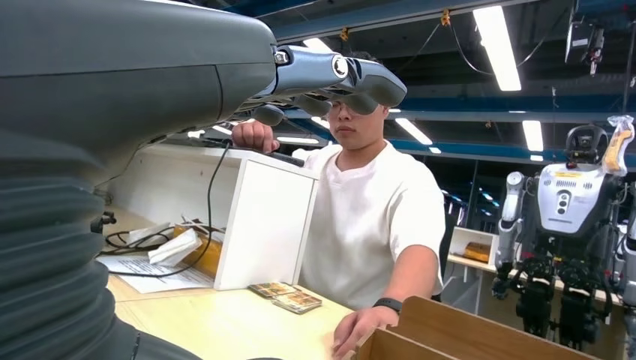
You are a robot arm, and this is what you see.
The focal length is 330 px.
Which object lies further away from the lens, the point at (366, 154) or the point at (469, 333)?
A: the point at (469, 333) B: the point at (366, 154)
Answer:
B
Please report the distance between the lens and the point at (334, 290).
A: 815 millimeters B: 1689 millimeters C: 394 millimeters
Answer:
A
For this image, determine the depth of the point at (344, 295).
A: 442 millimeters B: 803 millimeters
Answer:
B
I want to know how far the point at (376, 339) is from the camera.
A: 187 millimeters B: 61 millimeters C: 89 millimeters D: 129 millimeters
Answer:
A
Is the point at (240, 202) more in the foreground than the point at (417, 331)?
A: Yes B: No
Answer:
B
